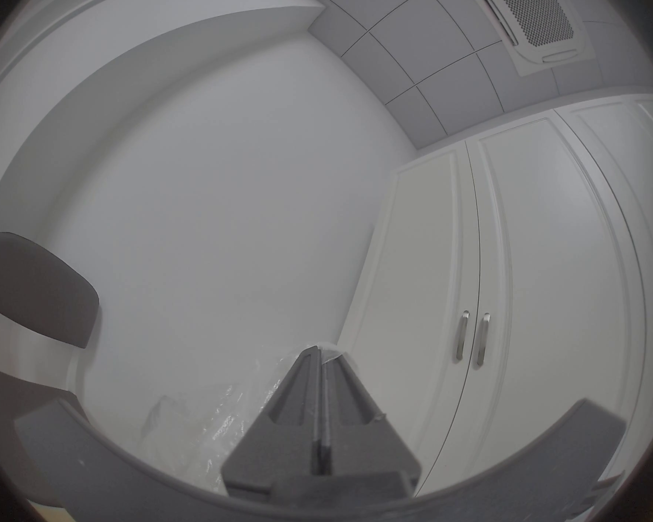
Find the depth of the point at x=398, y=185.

Roughly 0.786 m

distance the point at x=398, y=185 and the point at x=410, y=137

Roughly 1.408 m

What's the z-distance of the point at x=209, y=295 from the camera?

Roughly 0.561 m

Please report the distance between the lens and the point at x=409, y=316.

Roughly 0.474 m

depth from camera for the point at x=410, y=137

Roughly 1.668 m

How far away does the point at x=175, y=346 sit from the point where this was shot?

Roughly 0.476 m

